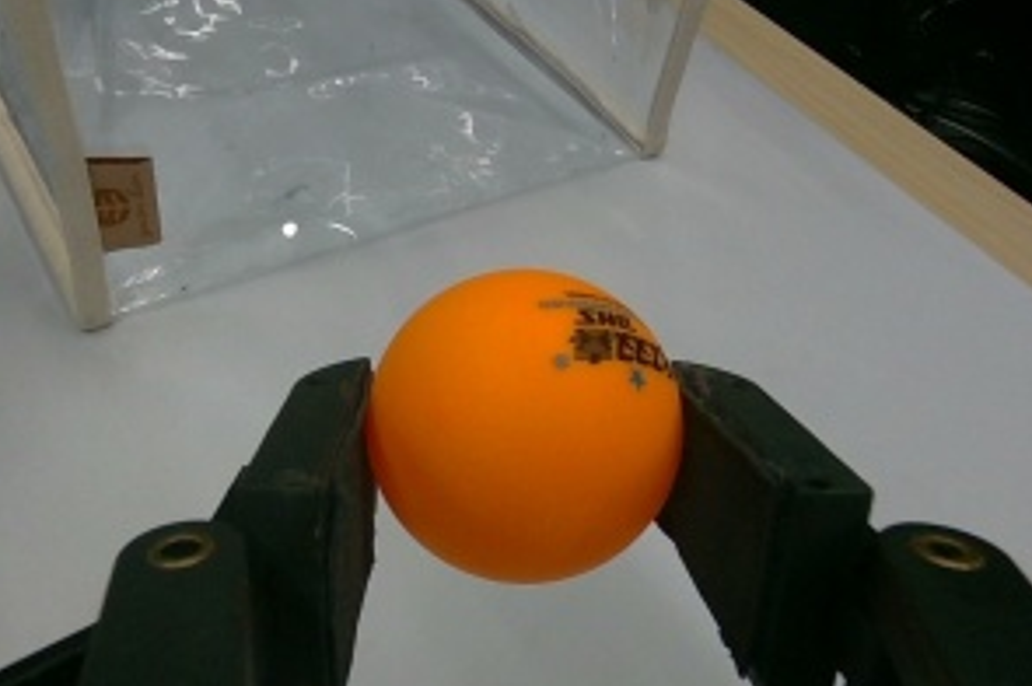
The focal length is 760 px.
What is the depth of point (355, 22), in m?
0.379
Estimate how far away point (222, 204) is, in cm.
28.8
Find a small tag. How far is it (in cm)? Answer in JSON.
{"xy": [127, 197], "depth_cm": 22.0}
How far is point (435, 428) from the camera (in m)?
0.073
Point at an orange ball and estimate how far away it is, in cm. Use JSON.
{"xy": [526, 421], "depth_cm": 6.9}
